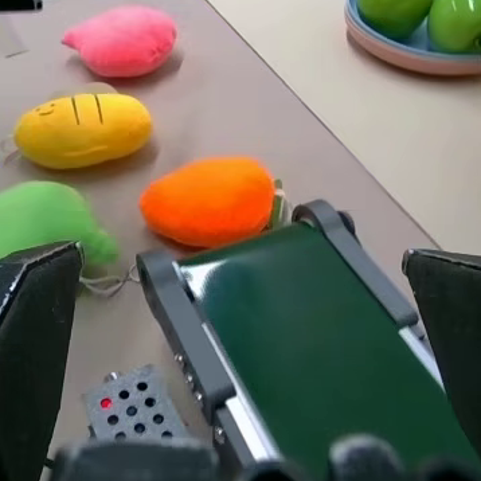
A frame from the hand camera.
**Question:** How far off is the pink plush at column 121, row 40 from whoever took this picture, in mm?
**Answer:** Roughly 481 millimetres

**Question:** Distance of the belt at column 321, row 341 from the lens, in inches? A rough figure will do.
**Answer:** Roughly 9 inches

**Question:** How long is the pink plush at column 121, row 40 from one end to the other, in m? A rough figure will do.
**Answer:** Roughly 0.11 metres

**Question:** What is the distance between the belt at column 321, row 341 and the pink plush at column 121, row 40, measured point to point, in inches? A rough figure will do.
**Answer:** Roughly 14 inches

